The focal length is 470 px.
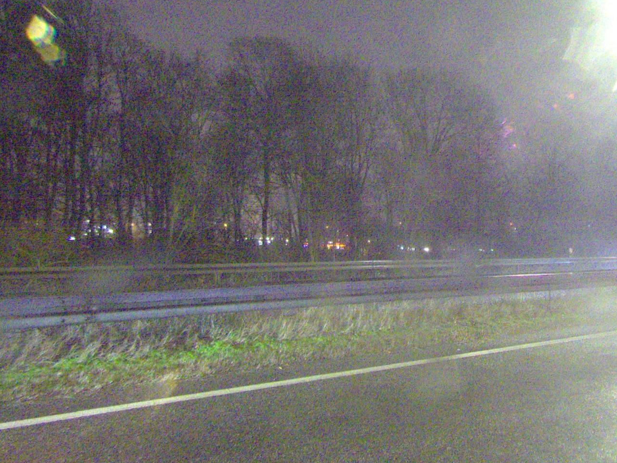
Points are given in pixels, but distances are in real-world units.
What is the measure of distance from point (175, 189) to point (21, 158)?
10.7 m

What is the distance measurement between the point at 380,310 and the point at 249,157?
20975 millimetres

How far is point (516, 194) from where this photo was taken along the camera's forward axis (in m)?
56.8

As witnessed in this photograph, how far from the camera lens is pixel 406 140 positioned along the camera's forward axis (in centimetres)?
2127

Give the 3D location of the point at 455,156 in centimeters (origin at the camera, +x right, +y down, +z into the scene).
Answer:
(715, -350, 2233)

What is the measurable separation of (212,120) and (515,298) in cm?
1398

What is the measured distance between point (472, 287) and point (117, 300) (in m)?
5.25

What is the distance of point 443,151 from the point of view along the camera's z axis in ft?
73.2

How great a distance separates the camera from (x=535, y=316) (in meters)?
7.70

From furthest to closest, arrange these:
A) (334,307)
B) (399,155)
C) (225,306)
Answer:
(399,155), (334,307), (225,306)

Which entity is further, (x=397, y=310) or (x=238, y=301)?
(x=397, y=310)

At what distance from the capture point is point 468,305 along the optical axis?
7.95m

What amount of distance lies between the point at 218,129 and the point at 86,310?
16.4 metres

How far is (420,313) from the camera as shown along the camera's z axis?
726 centimetres

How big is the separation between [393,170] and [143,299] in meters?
19.1

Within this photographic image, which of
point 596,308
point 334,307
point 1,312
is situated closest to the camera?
point 1,312

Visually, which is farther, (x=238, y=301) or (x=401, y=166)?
(x=401, y=166)

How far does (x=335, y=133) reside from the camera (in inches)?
936

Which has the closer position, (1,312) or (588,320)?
(1,312)

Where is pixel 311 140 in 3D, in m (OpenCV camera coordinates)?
(0.23, -4.70, 25.64)

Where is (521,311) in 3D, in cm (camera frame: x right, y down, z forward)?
(377, 136, 800)

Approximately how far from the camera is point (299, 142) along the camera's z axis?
84.2 ft

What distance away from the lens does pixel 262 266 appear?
54.6ft
